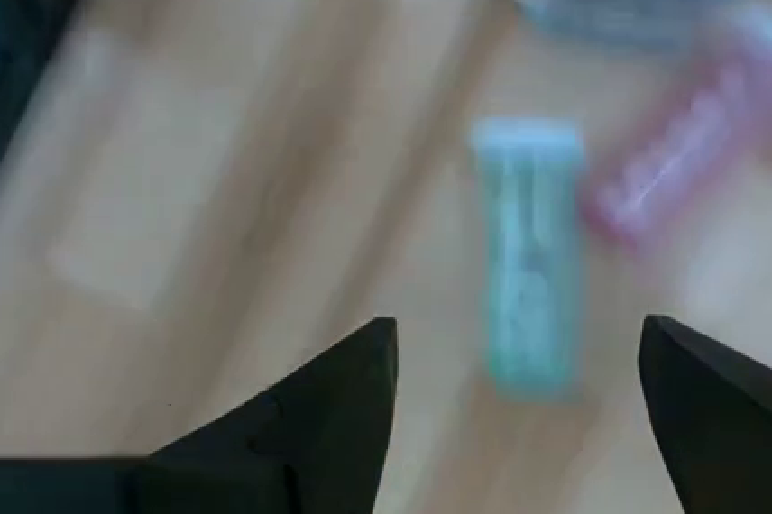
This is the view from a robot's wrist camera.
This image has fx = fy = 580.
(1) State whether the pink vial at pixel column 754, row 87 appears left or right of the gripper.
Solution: right
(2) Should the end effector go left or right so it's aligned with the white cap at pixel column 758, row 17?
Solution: right
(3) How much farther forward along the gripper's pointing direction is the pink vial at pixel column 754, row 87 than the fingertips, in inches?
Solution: 2.5 in
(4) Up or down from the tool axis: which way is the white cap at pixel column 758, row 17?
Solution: up
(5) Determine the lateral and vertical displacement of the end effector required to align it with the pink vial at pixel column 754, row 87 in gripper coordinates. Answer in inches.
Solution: right 2.6 in; up 1.6 in
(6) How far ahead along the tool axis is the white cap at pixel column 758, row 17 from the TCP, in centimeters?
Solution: 7.1 cm
